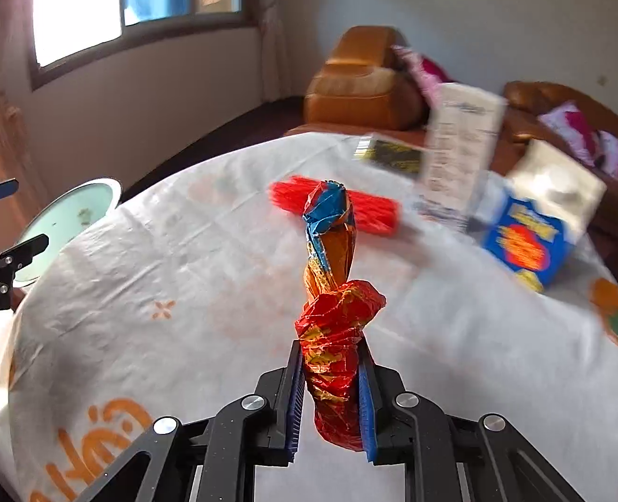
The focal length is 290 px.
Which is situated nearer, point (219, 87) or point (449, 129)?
point (449, 129)

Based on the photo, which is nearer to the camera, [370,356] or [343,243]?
[370,356]

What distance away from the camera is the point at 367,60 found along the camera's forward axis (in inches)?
42.79

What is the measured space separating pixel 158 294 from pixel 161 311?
0.017 metres

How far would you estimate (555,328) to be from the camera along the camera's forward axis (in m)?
0.164

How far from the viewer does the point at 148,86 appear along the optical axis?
4.045 feet

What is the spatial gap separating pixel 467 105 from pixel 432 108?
122.2 centimetres

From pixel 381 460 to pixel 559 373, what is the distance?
18.1 centimetres

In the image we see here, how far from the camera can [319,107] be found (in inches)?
42.56

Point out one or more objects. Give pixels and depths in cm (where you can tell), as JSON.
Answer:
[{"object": "wrapper", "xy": [333, 296], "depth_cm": 11.0}, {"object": "bin", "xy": [71, 211]}, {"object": "net", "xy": [376, 211]}, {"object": "tall white carton", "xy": [460, 155], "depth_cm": 21.3}, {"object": "blue carton", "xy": [531, 239], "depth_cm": 18.8}]

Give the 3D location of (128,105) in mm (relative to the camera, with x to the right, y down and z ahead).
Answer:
(-944, -777, 1159)

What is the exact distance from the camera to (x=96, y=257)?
216 mm

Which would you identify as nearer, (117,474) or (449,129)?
(117,474)

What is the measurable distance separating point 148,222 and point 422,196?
26.6 centimetres

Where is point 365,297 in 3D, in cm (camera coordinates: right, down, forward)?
(2.3, 1.9, 11.6)

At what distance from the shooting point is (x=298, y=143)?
1.191 ft

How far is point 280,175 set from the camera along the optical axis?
0.310 metres

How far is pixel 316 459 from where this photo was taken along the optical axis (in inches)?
4.71
